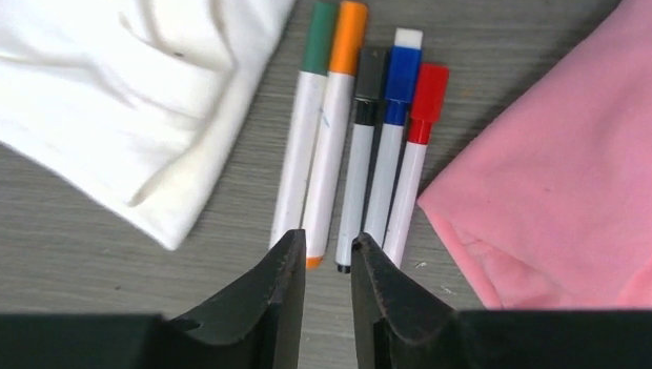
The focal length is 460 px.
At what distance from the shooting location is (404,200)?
201mm

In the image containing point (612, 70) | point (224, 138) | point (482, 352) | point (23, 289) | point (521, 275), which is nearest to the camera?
point (482, 352)

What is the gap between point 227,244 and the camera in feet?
0.77

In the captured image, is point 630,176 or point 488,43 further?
point 488,43

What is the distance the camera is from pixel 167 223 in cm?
22.4

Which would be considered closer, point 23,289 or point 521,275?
point 521,275

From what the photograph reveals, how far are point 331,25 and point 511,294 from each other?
140mm

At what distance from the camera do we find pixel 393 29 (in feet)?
0.65

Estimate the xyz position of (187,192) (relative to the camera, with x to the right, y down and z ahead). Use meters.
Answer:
(-0.066, 0.004, 0.219)

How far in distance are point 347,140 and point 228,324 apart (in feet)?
0.47

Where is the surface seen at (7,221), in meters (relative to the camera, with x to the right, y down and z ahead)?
(-0.179, 0.021, 0.256)

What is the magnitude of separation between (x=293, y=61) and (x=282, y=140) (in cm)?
3.7

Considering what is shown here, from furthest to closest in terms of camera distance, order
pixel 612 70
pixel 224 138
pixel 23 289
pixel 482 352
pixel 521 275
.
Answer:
pixel 23 289
pixel 224 138
pixel 521 275
pixel 612 70
pixel 482 352

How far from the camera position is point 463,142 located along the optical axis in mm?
202

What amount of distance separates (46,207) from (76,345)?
0.26 m

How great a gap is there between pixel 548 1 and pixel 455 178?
82 mm

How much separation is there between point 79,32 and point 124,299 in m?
0.14

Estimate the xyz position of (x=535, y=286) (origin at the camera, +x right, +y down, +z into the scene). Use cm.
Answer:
(8.7, 4.2, 18.7)

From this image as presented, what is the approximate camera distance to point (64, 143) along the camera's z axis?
21.2 cm

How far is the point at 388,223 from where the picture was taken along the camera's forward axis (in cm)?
20.5

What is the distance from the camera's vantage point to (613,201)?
17.0 centimetres

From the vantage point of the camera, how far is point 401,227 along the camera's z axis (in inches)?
8.02

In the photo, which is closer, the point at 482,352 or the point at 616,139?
the point at 482,352
